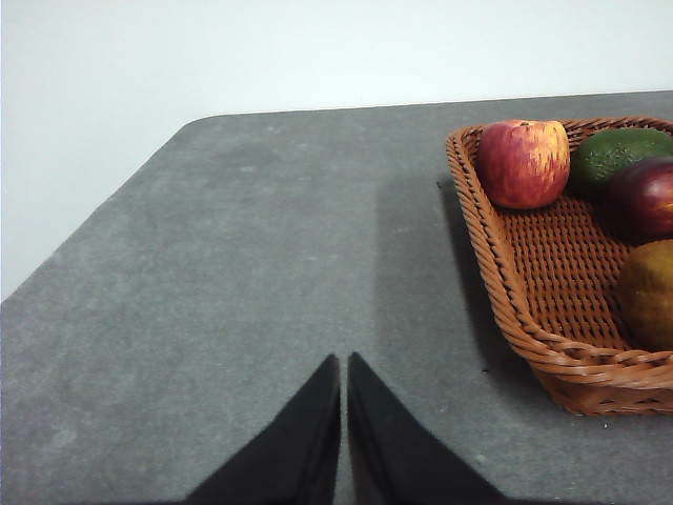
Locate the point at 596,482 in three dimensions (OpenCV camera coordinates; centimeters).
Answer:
(11.2, 10.2, 21.3)

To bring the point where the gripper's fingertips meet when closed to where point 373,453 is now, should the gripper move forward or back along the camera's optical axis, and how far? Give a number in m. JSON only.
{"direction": "back", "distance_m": 0.042}

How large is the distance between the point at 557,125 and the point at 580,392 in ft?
0.729

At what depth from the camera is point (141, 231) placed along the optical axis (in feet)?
1.420

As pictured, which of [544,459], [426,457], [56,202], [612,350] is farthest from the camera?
[56,202]

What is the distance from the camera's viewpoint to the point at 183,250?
15.73 inches

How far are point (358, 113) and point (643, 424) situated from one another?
558 mm

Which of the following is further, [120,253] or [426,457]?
[120,253]

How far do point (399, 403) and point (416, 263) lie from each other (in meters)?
0.271

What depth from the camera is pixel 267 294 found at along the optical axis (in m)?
0.343

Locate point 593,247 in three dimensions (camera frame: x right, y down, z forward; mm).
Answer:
(177, -4, 342)

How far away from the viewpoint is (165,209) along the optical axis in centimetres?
46.7

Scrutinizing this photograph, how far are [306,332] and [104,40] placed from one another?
1.946 ft

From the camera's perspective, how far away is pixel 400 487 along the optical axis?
6.9 cm

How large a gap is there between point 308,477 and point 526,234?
323mm

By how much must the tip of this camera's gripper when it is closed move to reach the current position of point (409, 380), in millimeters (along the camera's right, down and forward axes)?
(36, 42, 145)

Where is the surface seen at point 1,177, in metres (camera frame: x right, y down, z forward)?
(-0.554, -0.123, 0.774)

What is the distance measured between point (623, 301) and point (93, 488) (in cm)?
28.8

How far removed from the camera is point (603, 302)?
0.293m

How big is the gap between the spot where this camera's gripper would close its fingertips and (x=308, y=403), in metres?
0.029

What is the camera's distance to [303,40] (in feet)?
2.164

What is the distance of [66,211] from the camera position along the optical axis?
0.807 meters

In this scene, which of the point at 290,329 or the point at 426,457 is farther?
the point at 290,329

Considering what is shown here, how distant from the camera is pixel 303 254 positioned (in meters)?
0.385

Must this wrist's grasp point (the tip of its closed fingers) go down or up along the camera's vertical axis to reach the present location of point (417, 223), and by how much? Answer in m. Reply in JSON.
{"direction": "up", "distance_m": 0.055}

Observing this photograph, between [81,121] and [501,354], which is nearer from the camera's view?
[501,354]

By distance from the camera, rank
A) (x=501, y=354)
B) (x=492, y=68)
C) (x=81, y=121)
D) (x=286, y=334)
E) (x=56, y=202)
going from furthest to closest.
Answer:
1. (x=56, y=202)
2. (x=81, y=121)
3. (x=492, y=68)
4. (x=286, y=334)
5. (x=501, y=354)
